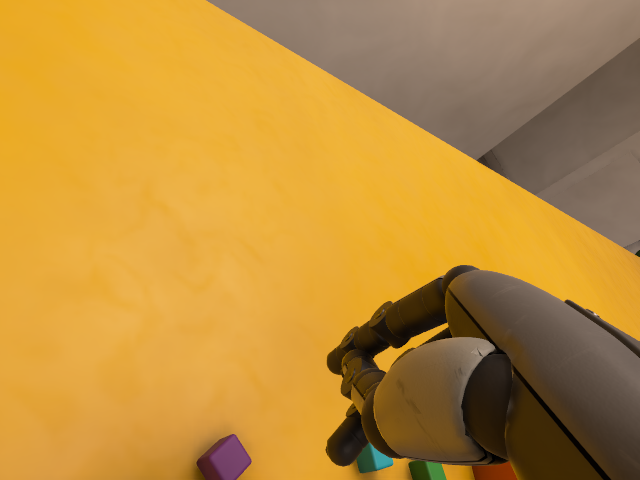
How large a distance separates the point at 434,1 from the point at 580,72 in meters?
1.321

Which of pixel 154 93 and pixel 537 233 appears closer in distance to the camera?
pixel 154 93

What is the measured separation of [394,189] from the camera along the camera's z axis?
0.513 meters

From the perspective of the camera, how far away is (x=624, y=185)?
3151 mm

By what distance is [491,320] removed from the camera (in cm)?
8.0

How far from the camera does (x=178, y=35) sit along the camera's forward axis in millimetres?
385

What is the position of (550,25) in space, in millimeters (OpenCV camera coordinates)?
(1308, -1217, 2099)

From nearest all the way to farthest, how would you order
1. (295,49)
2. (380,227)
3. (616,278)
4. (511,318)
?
(511,318)
(380,227)
(616,278)
(295,49)

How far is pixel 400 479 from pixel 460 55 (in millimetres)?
2370

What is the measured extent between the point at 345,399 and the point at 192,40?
0.386 metres

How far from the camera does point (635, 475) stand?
44 mm

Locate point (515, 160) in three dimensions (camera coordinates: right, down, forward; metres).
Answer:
(2.171, -0.883, 4.108)

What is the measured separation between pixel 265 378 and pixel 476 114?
9.101ft

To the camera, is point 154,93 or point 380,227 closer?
point 154,93

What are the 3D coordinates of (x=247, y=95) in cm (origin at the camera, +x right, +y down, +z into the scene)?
(-8.0, -15.9, 40.7)

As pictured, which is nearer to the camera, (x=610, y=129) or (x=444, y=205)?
(x=444, y=205)

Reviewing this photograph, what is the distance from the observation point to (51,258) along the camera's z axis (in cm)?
20.0

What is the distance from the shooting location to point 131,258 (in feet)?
0.746

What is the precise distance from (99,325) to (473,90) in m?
2.656

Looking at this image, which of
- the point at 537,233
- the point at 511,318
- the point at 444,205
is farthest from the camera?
the point at 537,233

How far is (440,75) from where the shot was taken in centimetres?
222.9

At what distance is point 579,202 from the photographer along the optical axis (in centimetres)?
338.9

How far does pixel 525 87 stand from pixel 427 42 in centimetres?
90.2
